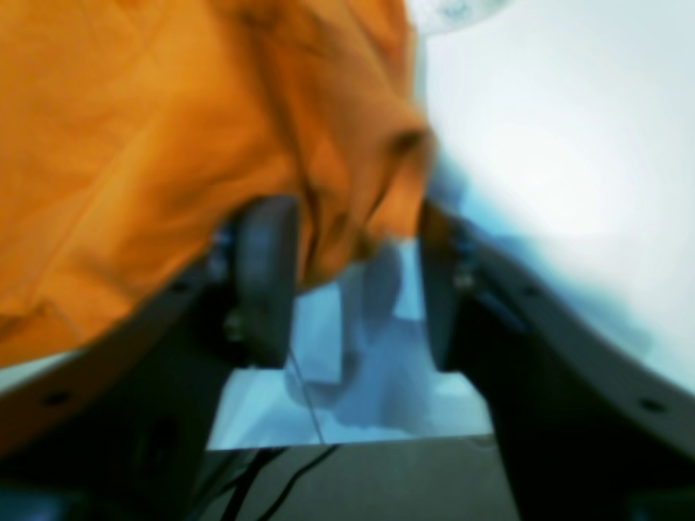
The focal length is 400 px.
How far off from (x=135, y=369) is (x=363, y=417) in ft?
0.424

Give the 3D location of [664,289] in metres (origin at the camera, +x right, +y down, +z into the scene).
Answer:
(0.103, 0.010, 0.126)

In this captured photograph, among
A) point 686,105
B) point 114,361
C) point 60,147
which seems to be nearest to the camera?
point 114,361

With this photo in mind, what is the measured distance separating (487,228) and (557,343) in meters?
0.077

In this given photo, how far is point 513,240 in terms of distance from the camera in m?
0.135

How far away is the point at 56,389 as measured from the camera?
0.059 m

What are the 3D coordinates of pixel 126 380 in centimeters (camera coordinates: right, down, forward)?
(-3.4, 1.9, 6.2)

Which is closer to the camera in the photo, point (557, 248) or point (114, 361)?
point (114, 361)

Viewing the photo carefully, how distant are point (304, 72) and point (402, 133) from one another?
1.37 inches

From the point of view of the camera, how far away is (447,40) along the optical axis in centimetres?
12.3

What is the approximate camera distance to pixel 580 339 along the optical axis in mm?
67

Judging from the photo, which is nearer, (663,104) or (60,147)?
(663,104)

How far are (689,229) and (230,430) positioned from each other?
20.7 cm

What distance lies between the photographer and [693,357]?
129 mm

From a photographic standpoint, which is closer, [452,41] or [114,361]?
[114,361]

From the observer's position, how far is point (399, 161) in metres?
0.119

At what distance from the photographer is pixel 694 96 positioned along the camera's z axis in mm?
110

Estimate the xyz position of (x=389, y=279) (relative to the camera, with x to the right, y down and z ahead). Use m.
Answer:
(0.016, 0.007, 0.152)

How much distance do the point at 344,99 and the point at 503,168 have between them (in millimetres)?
56

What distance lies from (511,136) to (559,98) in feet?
0.056

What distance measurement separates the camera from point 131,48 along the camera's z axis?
13.6cm

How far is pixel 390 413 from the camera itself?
17.0 centimetres

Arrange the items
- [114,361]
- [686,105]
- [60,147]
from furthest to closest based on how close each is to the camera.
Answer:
[60,147] → [686,105] → [114,361]
